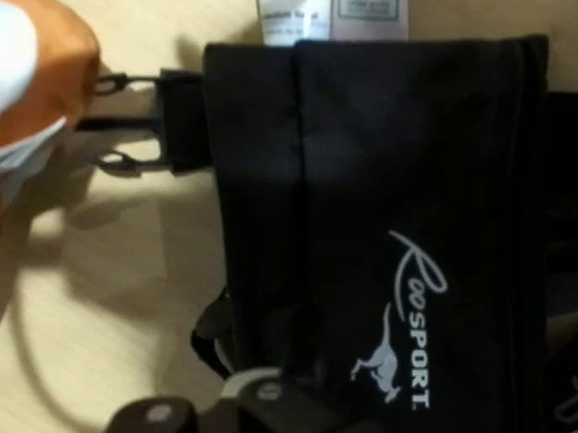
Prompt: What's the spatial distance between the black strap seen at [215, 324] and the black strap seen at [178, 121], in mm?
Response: 68 mm

